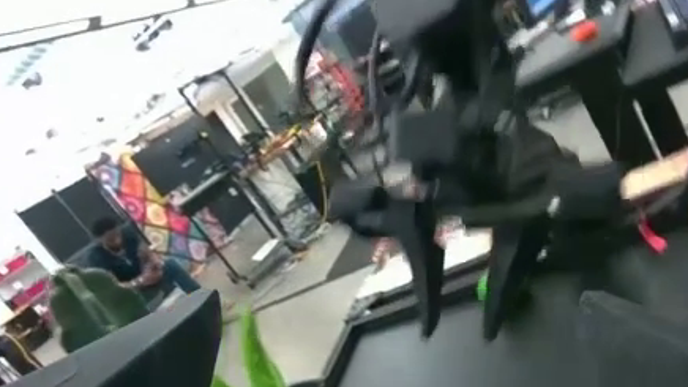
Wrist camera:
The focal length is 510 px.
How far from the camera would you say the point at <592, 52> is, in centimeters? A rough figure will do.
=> 90 centimeters
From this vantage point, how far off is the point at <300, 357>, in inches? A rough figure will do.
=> 106 inches
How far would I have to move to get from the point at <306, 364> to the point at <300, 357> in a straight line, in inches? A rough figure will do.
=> 4 inches
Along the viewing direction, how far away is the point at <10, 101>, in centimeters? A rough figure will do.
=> 419 centimeters
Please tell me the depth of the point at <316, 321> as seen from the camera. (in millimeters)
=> 2969 millimeters
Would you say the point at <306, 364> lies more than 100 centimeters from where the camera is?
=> yes
